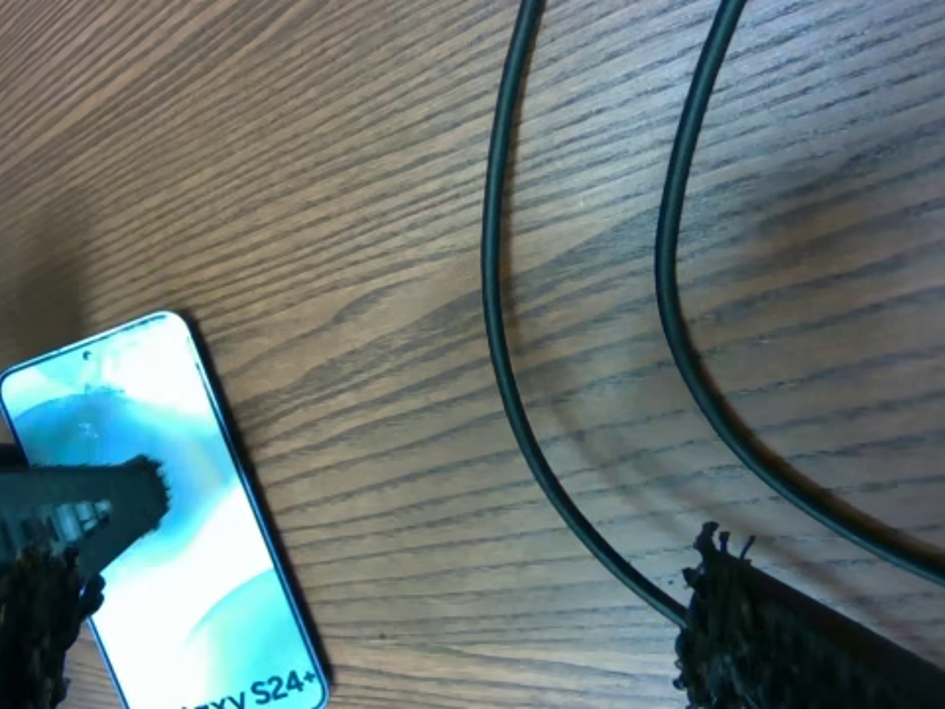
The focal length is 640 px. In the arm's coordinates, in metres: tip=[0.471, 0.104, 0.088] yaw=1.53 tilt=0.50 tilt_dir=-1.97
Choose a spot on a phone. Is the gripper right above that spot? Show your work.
Phone: at (199, 623)
Going straight down, the gripper lands at: (546, 400)
Offset right in the image ≈ -0.129 m
Offset up in the image ≈ -0.111 m
Image right, in the arm's axes = (cos(yaw), sin(yaw)) = (cos(1.53), sin(1.53)) = (0.041, 0.999)
Image up, in the arm's axes = (-sin(yaw), cos(yaw)) = (-0.999, 0.041)
Move = offset right * image right + offset up * image up = -0.129 * (0.041, 0.999) + (-0.111) * (-0.999, 0.041) = (0.106, -0.133) m
New position = tip + move = (0.471, 0.104) + (0.106, -0.133) = (0.577, -0.029) m
Distance to move = sqrt(0.106^2 + (-0.133)^2) = 0.170 m
Lined up (within 0.02 m)? 0.170 >= 0.02, so no
